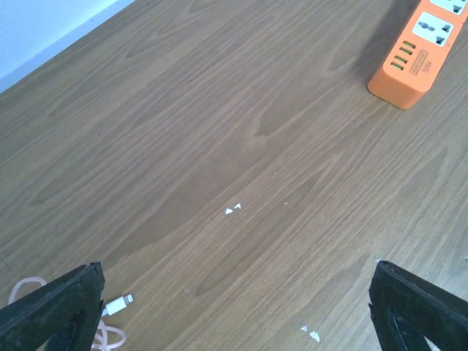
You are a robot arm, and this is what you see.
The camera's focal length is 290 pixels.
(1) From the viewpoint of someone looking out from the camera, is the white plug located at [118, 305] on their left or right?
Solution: Left.
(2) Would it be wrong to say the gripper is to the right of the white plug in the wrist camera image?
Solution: No.
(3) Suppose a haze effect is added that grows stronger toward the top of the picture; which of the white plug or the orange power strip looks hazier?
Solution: The orange power strip.
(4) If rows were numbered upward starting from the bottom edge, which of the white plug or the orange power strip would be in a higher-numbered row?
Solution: The orange power strip.
